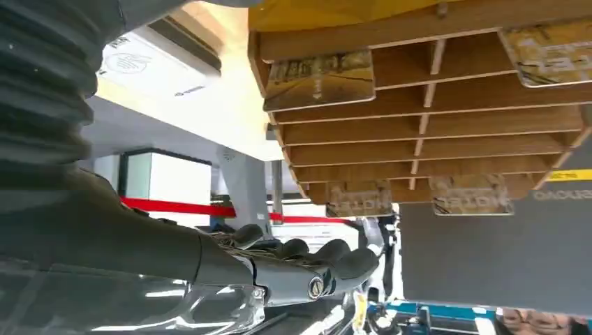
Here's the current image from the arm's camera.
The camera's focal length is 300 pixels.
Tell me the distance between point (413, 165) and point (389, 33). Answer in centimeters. 12 centimeters
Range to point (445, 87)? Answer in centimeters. 19 centimeters
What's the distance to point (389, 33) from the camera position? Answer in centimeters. 15 centimeters
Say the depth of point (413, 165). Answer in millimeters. 238 millimeters
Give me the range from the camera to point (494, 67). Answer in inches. 6 inches
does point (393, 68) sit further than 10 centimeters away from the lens yes
